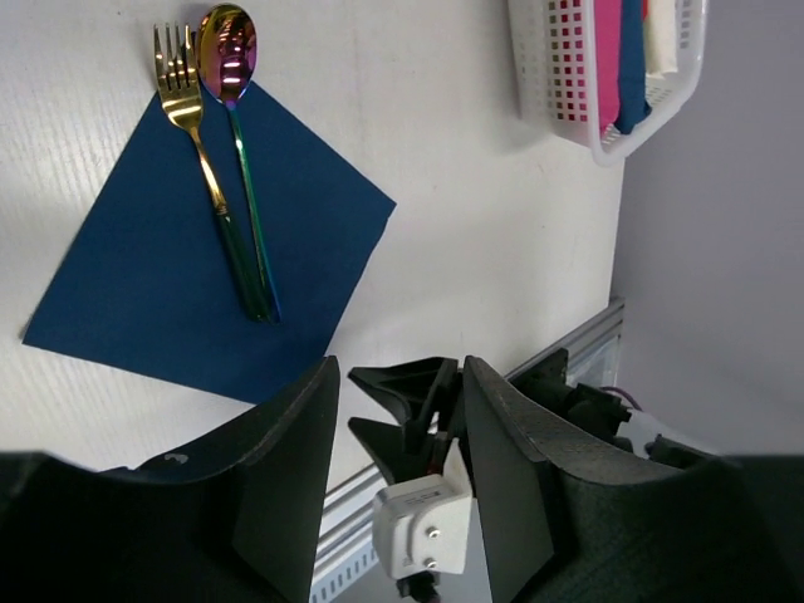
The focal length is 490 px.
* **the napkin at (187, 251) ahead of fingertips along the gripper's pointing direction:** 14.7cm
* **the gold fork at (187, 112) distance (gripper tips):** 23.3cm
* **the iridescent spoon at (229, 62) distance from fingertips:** 23.3cm
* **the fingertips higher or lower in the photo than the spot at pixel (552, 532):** higher
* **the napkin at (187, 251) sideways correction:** left 13.9cm
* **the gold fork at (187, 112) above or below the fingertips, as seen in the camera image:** above
